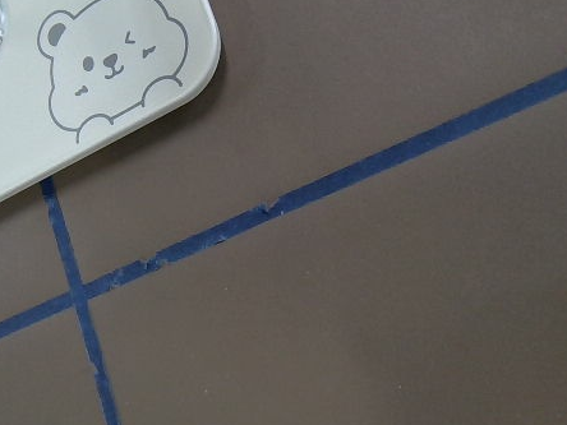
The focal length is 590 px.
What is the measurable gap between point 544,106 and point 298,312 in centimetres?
15.3

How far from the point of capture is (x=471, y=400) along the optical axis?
0.274m

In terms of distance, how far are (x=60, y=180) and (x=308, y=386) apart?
19.8 cm

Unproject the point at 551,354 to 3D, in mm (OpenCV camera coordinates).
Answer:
(118, 63, 265)

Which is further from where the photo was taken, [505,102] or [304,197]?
[304,197]

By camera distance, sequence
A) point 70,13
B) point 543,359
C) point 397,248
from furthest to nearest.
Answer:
point 70,13
point 397,248
point 543,359

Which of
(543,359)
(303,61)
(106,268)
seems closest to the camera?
(543,359)

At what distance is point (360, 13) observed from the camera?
0.311m

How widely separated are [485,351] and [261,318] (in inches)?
4.38

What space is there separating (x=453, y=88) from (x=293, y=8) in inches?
3.86

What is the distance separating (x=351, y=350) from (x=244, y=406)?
6.6 centimetres

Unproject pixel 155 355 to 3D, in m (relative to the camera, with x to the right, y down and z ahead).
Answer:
(-0.073, 0.081, 0.330)

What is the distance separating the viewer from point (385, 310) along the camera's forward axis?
0.953 feet

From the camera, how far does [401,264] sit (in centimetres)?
29.0

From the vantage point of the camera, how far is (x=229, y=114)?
1.081 ft

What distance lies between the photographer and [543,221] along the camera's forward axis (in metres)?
0.272

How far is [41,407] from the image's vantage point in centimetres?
35.1

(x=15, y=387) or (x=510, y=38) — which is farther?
(x=15, y=387)

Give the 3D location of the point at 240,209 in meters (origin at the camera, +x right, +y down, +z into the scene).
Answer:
(-0.023, -0.001, 0.321)

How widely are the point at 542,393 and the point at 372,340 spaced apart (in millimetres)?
78

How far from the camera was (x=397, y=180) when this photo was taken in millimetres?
295

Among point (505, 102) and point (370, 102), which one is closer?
point (505, 102)

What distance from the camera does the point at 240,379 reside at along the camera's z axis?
1.021ft
